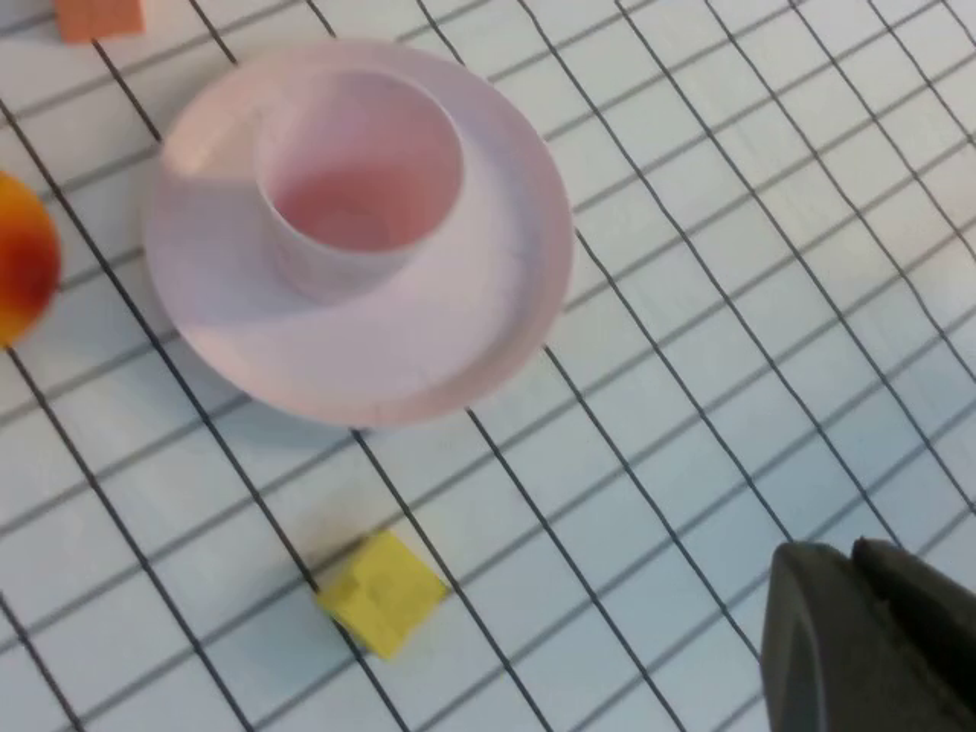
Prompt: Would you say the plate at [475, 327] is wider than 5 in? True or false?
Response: true

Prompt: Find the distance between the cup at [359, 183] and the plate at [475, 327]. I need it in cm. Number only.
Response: 8.1

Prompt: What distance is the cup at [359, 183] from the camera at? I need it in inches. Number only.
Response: 15.9

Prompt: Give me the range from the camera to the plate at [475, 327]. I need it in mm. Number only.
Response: 420

